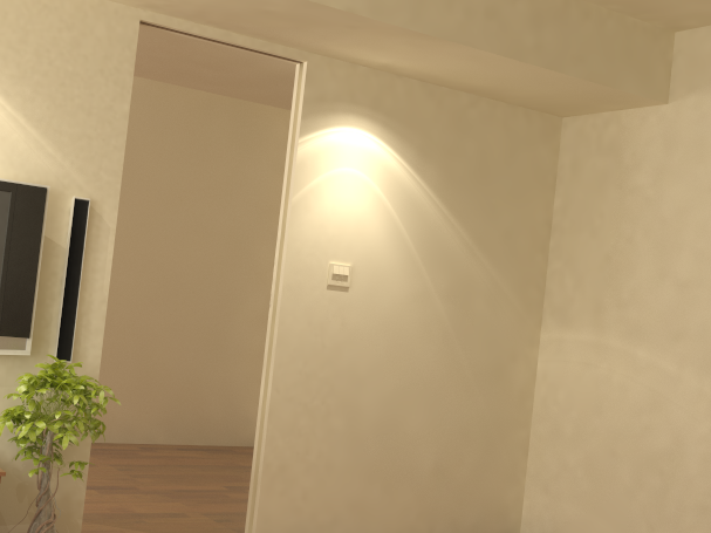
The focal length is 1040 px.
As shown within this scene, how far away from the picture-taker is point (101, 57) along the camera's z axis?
479 cm

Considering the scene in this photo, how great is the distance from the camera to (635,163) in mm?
5975

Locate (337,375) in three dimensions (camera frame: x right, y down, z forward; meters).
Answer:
(-0.10, 0.59, 5.59)

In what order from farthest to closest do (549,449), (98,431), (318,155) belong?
(549,449), (318,155), (98,431)

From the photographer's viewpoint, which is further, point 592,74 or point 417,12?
point 592,74

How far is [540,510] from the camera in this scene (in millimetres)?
6264

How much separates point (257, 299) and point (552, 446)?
3506mm

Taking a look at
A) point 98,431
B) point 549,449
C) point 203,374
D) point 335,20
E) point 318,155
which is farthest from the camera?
point 203,374

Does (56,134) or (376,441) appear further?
(376,441)

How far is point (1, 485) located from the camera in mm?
4582

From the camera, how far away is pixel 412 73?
18.6ft

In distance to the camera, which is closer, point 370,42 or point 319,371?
point 370,42

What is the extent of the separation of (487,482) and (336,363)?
132 centimetres

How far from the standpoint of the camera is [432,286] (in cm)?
594

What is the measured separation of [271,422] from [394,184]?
148 centimetres

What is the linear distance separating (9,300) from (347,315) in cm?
187

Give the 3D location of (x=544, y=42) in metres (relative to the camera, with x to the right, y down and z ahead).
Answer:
(0.95, -1.13, 5.30)

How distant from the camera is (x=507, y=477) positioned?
20.7 feet

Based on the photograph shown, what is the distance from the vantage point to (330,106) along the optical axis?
5.52 m

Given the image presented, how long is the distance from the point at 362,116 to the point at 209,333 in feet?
11.9

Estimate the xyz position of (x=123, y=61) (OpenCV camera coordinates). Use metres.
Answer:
(-1.10, -0.97, 4.85)

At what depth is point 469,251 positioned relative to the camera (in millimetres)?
6089

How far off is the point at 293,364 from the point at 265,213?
3748mm
